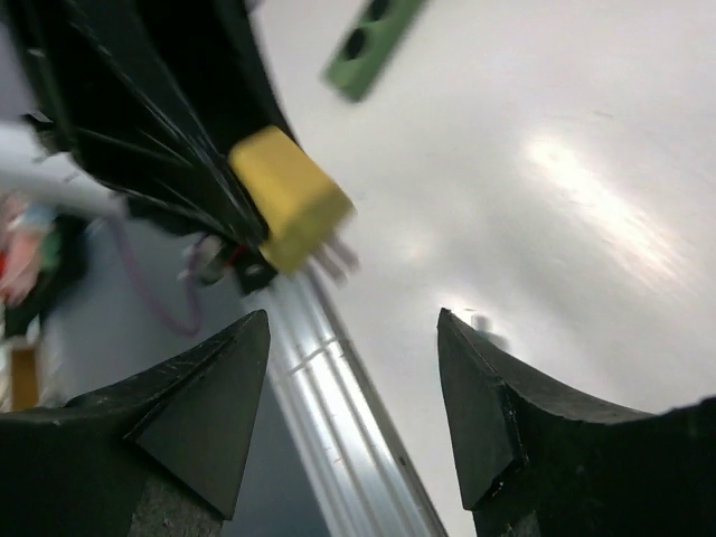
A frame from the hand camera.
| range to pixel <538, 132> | 354 mm |
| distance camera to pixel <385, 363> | 391 mm |
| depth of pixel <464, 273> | 365 mm |
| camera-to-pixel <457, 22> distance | 424 mm |
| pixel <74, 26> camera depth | 141 mm |
